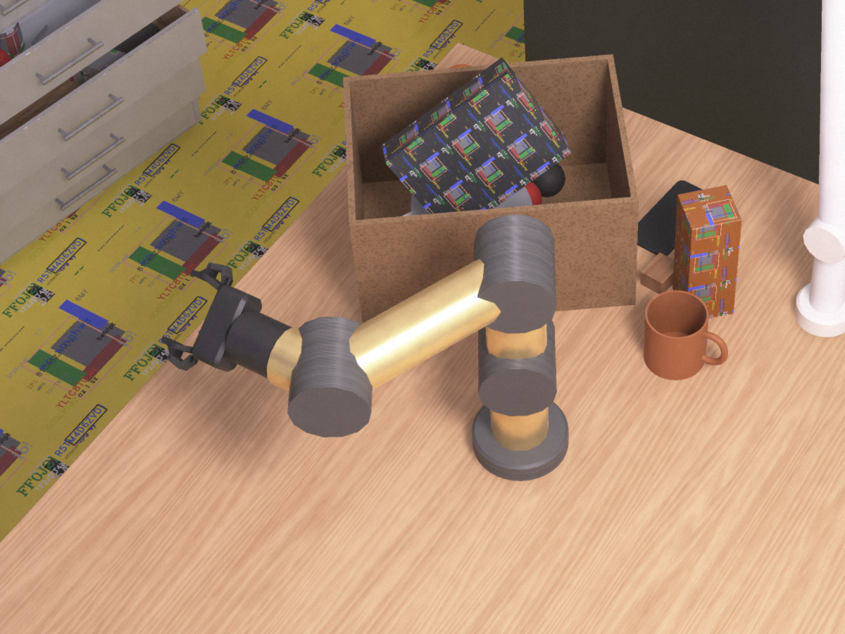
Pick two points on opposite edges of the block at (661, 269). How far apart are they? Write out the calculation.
Actual span ≈ 5.5 cm
Edge pixels: (650, 289), (668, 257)
Apparent span = √((668 - 650)² + (289 - 257)²) = 37 px
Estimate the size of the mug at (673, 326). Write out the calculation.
Actual span ≈ 12.2 cm
Edge pixels: (660, 294), (694, 374)
Apparent span = √((694 - 660)² + (374 - 294)²) = 87 px
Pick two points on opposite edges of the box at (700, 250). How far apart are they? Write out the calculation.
Actual span ≈ 9.2 cm
Edge pixels: (675, 249), (738, 252)
Apparent span = √((738 - 675)² + (252 - 249)²) = 63 px
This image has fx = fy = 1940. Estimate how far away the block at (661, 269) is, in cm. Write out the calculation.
Distance from the camera = focal length × actual span / apparent span = 1940 × 5.5 / 37 = 288.4 cm
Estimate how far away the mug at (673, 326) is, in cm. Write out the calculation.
Distance from the camera = focal length × actual span / apparent span = 1940 × 12.2 / 87 = 272.0 cm
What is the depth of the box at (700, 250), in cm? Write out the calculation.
Distance from the camera = focal length × actual span / apparent span = 1940 × 9.2 / 63 = 283.3 cm
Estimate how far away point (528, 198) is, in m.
2.843
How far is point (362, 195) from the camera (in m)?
2.977
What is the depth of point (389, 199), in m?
3.003
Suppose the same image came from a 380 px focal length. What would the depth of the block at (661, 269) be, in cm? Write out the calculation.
Distance from the camera = focal length × actual span / apparent span = 380 × 5.5 / 37 = 56.5 cm
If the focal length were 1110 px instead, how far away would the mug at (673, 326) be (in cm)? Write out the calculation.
Distance from the camera = focal length × actual span / apparent span = 1110 × 12.2 / 87 = 155.7 cm
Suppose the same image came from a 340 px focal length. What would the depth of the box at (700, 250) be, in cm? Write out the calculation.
Distance from the camera = focal length × actual span / apparent span = 340 × 9.2 / 63 = 49.7 cm
